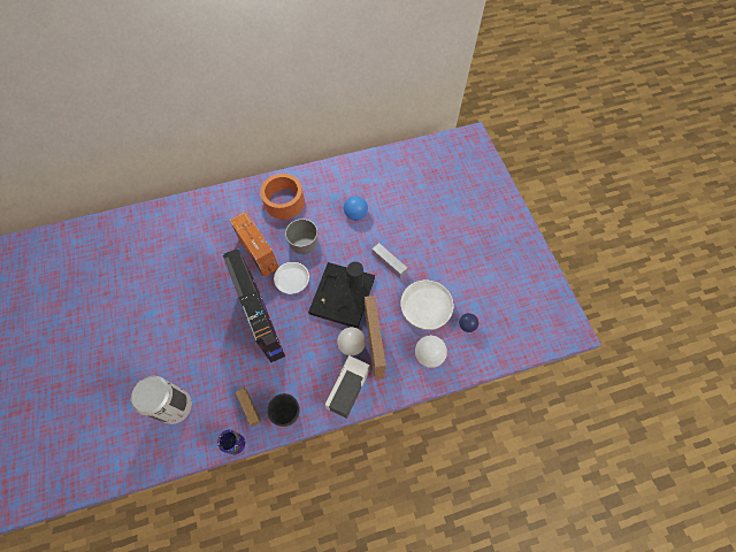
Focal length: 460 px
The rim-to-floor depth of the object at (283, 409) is 0.04 m.
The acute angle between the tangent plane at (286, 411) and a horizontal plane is 1 degree.
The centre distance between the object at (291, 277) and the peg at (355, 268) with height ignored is 0.14 m.
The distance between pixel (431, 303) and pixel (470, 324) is 0.10 m.
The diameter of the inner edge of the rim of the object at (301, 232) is 0.07 m.
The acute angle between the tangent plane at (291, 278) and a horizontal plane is 0 degrees.
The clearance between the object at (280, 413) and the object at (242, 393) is 0.02 m.
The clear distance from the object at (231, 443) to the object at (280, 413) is 0.06 m.
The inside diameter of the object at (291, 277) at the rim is 0.07 m.
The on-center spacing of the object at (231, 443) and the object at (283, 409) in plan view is 0.11 m.
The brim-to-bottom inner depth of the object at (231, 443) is 0.05 m.
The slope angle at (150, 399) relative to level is 0 degrees.
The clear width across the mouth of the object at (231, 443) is 0.03 m.
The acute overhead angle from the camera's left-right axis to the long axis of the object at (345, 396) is 65 degrees.
